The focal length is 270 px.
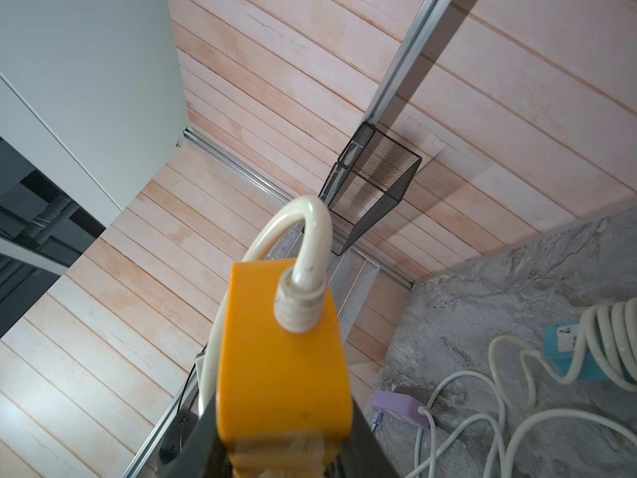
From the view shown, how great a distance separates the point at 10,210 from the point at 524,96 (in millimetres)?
2934

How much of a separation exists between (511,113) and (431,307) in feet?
1.474

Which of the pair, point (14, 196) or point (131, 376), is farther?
point (14, 196)

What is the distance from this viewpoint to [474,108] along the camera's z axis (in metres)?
0.480

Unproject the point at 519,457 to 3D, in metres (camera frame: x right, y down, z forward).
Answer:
(0.247, 0.254, 0.370)

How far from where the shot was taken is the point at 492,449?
0.391 metres

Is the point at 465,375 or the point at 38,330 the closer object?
the point at 465,375

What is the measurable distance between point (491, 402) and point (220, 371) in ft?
1.684

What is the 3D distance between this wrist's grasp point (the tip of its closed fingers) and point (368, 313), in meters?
0.848

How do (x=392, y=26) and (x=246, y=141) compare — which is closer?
(x=392, y=26)

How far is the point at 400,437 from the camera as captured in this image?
0.560m

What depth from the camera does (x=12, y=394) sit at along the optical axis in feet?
1.954

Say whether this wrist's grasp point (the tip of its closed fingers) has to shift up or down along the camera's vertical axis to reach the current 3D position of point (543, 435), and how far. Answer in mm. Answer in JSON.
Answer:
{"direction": "down", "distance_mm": 172}

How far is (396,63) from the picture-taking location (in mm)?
431

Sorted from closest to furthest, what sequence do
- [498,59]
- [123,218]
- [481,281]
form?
[498,59] < [481,281] < [123,218]

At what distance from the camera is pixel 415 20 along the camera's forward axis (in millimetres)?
381

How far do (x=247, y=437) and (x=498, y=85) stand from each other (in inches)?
21.33

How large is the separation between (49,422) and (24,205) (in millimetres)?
2133

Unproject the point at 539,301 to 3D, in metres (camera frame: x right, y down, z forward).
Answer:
(0.346, 0.092, 0.473)

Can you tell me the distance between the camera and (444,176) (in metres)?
0.605

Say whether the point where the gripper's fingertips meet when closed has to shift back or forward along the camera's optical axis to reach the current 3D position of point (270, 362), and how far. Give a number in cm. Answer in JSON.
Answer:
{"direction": "back", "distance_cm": 2.8}

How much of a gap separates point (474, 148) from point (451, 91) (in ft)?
0.369

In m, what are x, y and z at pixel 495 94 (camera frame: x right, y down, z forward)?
(0.271, -0.210, 0.451)

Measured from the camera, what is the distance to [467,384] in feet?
1.653

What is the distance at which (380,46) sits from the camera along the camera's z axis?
473 mm

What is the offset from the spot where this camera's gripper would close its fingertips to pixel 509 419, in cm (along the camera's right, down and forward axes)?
(27.1, 18.3, 31.3)

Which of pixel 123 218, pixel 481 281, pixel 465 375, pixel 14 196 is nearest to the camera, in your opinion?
pixel 465 375
